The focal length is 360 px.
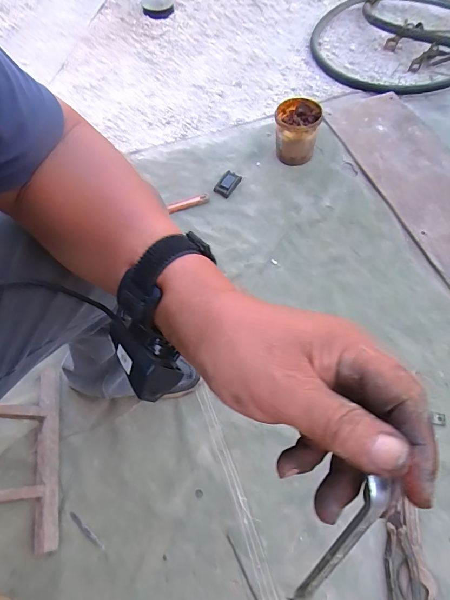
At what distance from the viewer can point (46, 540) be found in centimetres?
58.8

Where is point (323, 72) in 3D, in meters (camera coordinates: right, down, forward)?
(0.342, -0.792, 1.249)

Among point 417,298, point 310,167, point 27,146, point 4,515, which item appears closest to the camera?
point 27,146

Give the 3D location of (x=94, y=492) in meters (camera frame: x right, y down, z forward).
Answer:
(-0.234, 0.344, 0.643)

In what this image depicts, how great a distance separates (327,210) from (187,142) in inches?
19.88

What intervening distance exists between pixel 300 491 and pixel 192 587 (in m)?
0.232

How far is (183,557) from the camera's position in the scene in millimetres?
605

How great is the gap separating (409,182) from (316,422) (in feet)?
3.196

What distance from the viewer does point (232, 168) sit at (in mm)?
1031

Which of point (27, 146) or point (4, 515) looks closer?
point (27, 146)

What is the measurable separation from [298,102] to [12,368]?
943 millimetres

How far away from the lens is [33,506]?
642 millimetres

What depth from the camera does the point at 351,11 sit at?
4.128 ft

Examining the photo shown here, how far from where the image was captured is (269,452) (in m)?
0.680

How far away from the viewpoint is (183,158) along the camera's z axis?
109.3 centimetres

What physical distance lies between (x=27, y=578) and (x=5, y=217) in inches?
23.87

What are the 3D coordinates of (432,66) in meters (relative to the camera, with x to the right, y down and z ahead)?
(0.629, -0.709, 1.088)

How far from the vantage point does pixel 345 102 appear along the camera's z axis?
1.130 m

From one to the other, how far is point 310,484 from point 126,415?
1.211 ft

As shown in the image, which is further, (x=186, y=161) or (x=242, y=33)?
(x=242, y=33)

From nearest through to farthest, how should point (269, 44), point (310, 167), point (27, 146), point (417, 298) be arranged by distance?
point (27, 146) → point (417, 298) → point (310, 167) → point (269, 44)

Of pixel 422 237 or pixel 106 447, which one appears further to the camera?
pixel 422 237

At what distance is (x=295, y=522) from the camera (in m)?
0.602
